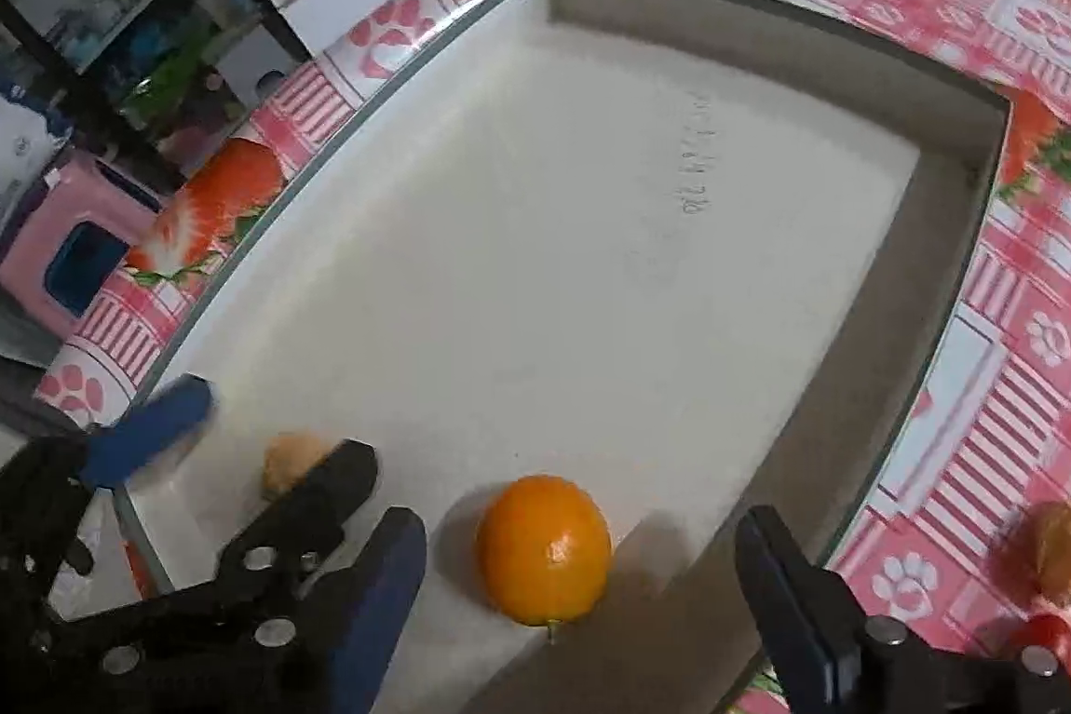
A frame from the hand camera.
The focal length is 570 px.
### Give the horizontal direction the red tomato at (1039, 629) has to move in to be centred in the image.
Left

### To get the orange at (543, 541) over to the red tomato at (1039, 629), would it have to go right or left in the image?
Right

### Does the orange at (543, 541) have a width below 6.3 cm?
Yes

